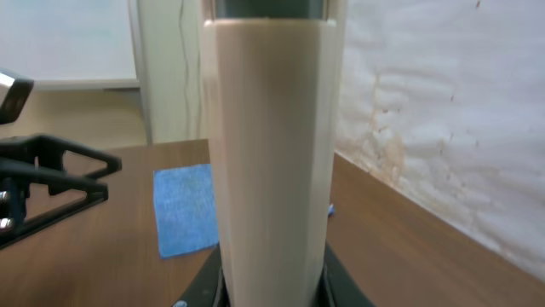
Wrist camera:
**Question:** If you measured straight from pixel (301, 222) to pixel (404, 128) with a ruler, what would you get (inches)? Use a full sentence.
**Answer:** The real-world distance between pixel (301, 222) and pixel (404, 128) is approximately 23.5 inches.

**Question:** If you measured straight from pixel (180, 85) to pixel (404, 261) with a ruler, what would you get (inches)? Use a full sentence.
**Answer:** The real-world distance between pixel (180, 85) and pixel (404, 261) is approximately 53.7 inches.

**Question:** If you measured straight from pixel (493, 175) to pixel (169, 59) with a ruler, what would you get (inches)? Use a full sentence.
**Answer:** The real-world distance between pixel (493, 175) and pixel (169, 59) is approximately 54.7 inches.

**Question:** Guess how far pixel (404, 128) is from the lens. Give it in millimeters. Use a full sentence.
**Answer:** Pixel (404, 128) sits 586 millimeters from the camera.

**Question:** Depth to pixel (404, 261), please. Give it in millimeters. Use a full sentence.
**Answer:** Seen from the camera, pixel (404, 261) lies at a depth of 417 millimeters.

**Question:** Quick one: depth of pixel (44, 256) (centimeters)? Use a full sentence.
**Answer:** The z-distance from the camera to pixel (44, 256) is 40.2 centimeters.

